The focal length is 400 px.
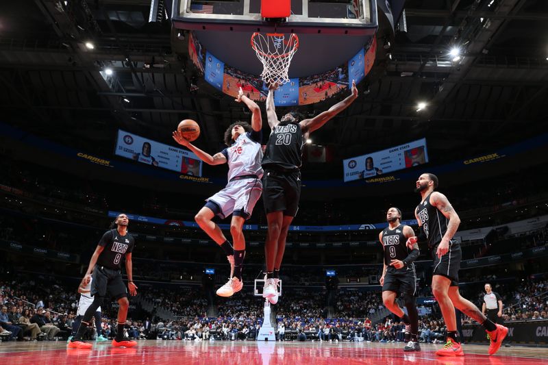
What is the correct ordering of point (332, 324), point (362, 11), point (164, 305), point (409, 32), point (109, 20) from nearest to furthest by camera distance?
1. point (362, 11)
2. point (109, 20)
3. point (409, 32)
4. point (332, 324)
5. point (164, 305)

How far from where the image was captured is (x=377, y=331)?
22188 millimetres

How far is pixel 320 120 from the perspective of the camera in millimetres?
4711

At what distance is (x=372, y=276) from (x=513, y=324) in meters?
20.6

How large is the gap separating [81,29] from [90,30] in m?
0.39

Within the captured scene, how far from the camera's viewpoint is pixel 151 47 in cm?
1767

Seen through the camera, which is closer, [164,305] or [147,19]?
[147,19]

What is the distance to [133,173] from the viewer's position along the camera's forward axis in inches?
1296

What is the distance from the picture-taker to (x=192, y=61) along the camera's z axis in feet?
45.4

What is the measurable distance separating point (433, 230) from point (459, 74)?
15201mm

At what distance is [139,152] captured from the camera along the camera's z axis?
25.1 meters

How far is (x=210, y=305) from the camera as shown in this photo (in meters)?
30.7

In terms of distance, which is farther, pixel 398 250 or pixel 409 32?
pixel 409 32

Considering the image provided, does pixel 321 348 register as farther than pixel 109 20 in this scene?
No

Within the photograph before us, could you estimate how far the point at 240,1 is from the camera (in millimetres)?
6254

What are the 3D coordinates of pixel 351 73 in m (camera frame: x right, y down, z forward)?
(2.87, -4.02, 14.67)

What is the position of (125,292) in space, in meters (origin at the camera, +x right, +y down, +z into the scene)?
(-2.38, 1.76, 6.34)

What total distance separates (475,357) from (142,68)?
674 inches

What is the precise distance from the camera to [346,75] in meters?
15.0

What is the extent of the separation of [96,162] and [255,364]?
30091 millimetres

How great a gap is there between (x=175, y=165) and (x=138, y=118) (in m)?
3.82

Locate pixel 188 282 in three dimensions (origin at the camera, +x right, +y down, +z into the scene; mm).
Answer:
(-6997, 8140, 32344)

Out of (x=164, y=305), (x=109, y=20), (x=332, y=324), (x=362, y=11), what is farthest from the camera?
(x=164, y=305)
